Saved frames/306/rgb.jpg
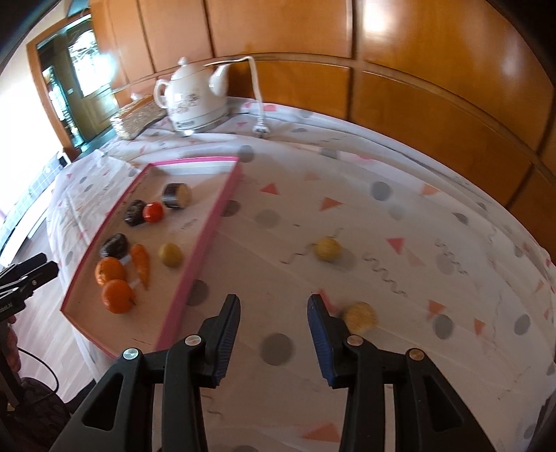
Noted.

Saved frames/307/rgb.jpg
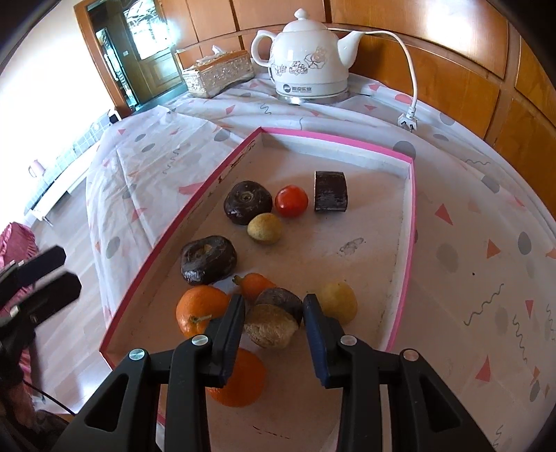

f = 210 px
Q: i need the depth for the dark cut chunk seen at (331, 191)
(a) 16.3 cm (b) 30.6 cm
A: (a) 16.3 cm
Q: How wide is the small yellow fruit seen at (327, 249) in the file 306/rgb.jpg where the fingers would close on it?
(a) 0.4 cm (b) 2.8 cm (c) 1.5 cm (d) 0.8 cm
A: (b) 2.8 cm
